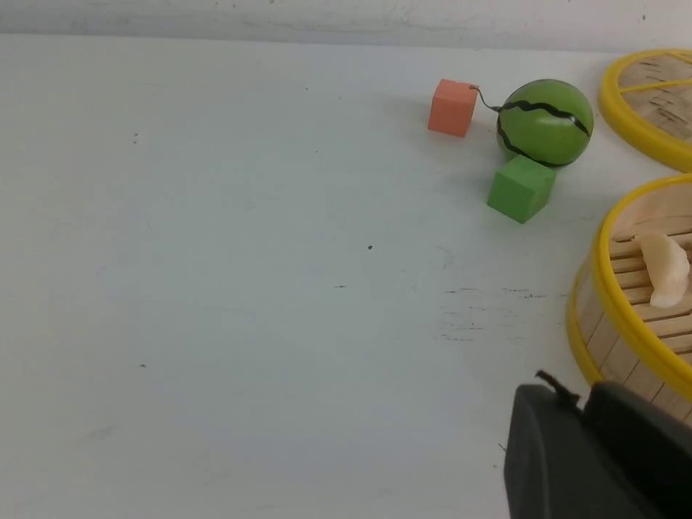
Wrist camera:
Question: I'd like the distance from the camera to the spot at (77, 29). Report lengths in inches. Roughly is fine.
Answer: 28 in.

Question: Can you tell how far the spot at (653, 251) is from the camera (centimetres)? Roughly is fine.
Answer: 44 cm.

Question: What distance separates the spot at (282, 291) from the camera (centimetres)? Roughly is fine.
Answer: 45 cm.

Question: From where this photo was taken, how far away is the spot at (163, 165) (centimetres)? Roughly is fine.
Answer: 55 cm.

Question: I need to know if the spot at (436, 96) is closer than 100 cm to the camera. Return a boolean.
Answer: True

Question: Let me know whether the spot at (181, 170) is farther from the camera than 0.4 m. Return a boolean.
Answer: True

